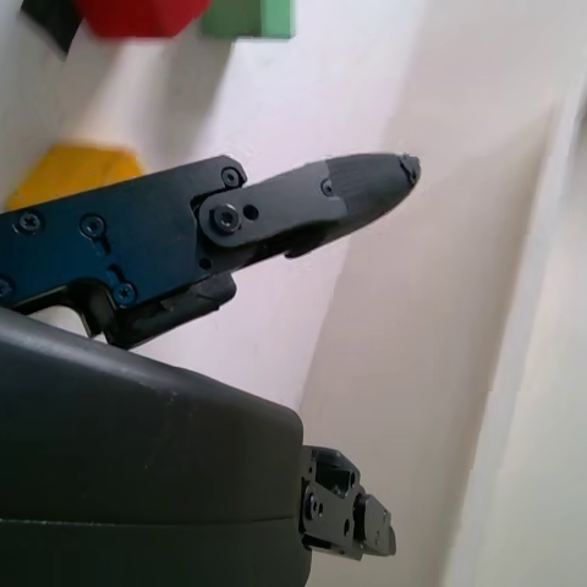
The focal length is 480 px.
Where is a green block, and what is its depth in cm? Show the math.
Pixel: (230, 18)
Endpoints: (202, 19), (294, 19)
Apparent size = 294 − 202 = 92 px
True size ≈ 6.0 cm
Distance from the camera = focal length × true size ÷ apparent size = 480 × 6.0 ÷ 92 = 31.3 cm
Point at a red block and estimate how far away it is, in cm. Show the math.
Pixel: (113, 18)
Endpoints: (86, 18), (195, 18)
Apparent size = 195 − 86 = 109 px
True size ≈ 5.4 cm
Distance from the camera = focal length × true size ÷ apparent size = 480 × 5.4 ÷ 109 = 23.8 cm
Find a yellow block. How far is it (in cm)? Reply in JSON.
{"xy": [70, 170], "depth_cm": 23.4}
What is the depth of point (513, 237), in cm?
60.7
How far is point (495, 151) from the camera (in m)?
0.646
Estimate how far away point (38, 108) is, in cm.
22.9
